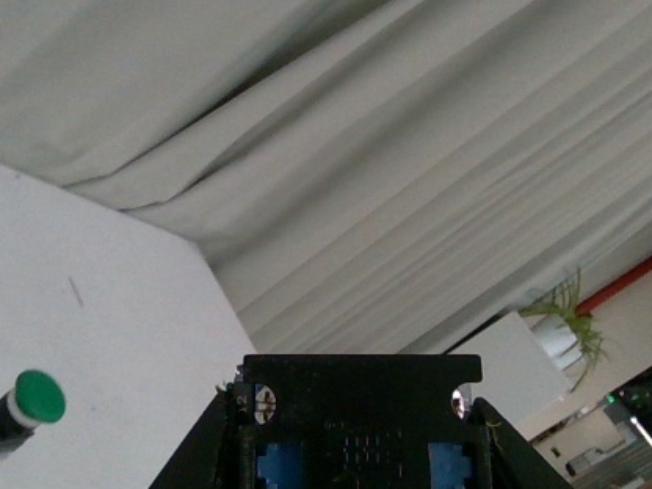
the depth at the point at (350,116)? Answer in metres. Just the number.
0.831
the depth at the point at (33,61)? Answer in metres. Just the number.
0.539
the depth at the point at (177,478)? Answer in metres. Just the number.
0.075
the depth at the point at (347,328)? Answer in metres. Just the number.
1.440
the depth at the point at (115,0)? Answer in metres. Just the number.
0.527
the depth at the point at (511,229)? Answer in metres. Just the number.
1.485
